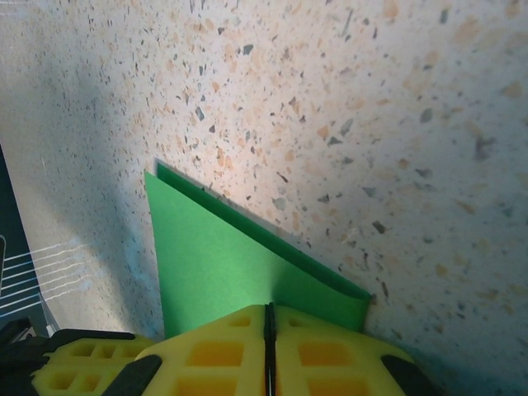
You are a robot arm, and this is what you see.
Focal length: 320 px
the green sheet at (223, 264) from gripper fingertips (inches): 1.0
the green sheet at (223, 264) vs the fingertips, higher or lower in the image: higher
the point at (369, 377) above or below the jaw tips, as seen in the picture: below
